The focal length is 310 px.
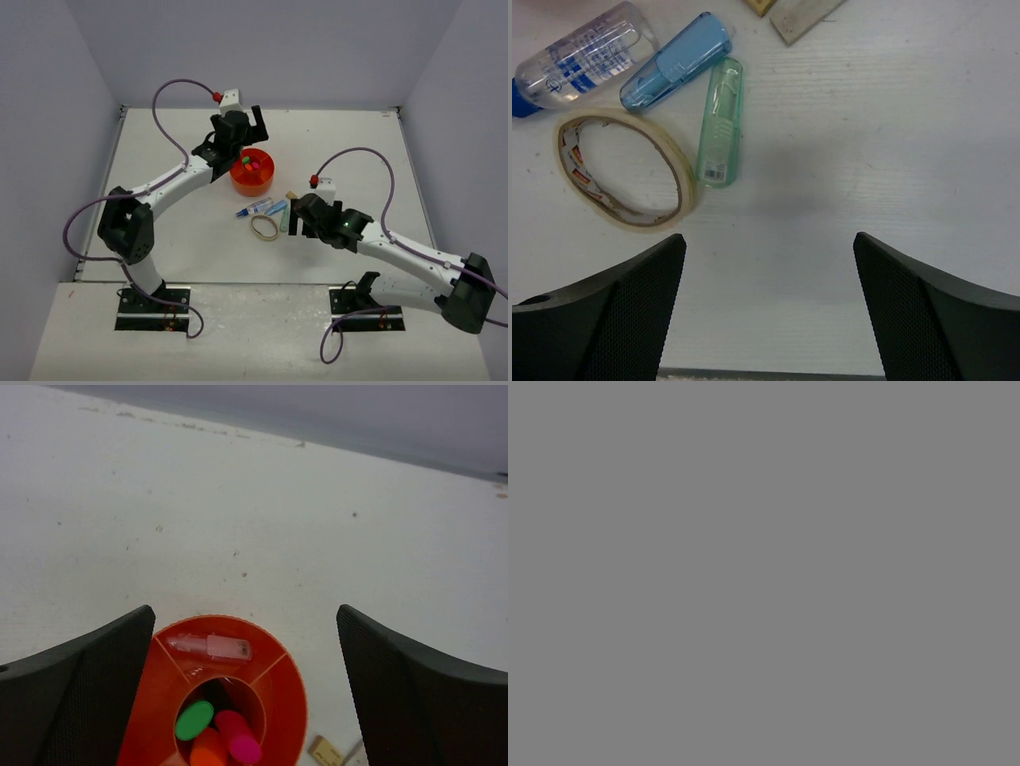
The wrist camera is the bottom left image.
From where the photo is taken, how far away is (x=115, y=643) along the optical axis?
112 millimetres

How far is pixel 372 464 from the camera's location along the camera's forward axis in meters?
0.475

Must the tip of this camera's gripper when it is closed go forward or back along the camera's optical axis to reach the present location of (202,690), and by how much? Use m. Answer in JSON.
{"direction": "forward", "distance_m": 0.068}

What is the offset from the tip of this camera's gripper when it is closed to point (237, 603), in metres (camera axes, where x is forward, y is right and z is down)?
(0.199, -0.016, 0.004)

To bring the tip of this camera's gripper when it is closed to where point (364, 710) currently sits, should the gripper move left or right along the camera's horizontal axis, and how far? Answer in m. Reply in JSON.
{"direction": "right", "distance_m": 0.048}

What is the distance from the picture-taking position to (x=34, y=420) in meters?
0.335

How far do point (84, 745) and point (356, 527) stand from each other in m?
0.406

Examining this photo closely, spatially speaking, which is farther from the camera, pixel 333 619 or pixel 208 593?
pixel 333 619

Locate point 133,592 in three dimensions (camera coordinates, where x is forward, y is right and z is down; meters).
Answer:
(0.317, -0.129, 0.015)

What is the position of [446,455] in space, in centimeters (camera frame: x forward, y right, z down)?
(53.5, 32.8, -21.5)

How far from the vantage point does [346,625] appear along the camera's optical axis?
13.9cm

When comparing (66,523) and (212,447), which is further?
(212,447)

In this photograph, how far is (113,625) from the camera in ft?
0.396

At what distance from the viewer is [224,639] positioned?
10.52 inches

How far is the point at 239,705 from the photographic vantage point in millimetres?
229

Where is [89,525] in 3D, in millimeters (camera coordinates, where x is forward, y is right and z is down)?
(322, -178, -55)

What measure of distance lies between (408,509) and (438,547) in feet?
0.243

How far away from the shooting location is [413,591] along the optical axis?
43.0cm

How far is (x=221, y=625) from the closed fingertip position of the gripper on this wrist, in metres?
0.107

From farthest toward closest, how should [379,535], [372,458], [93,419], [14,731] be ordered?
1. [372,458]
2. [379,535]
3. [93,419]
4. [14,731]

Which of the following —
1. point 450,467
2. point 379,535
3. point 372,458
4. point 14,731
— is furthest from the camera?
point 450,467

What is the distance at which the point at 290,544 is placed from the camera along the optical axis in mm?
390

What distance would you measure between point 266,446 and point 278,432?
40 mm

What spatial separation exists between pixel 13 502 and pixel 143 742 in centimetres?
26.4

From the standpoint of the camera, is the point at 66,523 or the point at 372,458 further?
the point at 372,458

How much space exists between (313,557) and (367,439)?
24.0 cm

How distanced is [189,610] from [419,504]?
391 millimetres
